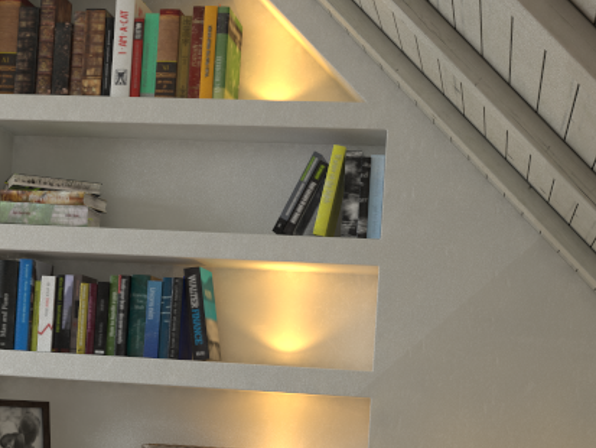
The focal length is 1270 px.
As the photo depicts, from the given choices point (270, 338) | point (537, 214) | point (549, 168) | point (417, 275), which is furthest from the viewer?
point (270, 338)

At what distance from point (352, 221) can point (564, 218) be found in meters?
0.72

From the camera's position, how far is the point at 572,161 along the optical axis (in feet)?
6.49

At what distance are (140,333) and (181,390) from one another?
222 millimetres

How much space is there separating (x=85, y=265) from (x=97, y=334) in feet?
0.88

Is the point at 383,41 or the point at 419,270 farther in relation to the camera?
the point at 419,270

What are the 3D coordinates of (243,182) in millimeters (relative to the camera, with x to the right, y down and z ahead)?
(-145, -105, 3386)

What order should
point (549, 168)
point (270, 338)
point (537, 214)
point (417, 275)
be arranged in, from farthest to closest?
point (270, 338), point (417, 275), point (537, 214), point (549, 168)

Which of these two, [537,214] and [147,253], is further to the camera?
[147,253]

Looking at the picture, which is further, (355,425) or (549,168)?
(355,425)

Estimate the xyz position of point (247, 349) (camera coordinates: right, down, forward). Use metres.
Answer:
(-0.13, 0.33, 3.32)

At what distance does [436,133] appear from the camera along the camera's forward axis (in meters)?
3.12

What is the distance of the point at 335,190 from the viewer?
125 inches

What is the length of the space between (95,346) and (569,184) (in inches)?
62.9

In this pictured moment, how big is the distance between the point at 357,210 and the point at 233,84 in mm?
491

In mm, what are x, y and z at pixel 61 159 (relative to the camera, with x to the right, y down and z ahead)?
(-641, -170, 3474)

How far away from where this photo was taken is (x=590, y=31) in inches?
55.0

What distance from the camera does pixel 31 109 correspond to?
3.29m

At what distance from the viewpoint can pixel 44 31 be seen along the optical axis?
3.35 meters

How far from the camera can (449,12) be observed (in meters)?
1.98

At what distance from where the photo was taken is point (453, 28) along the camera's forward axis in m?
2.04

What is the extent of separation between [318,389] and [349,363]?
222mm

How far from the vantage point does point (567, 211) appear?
2458 mm
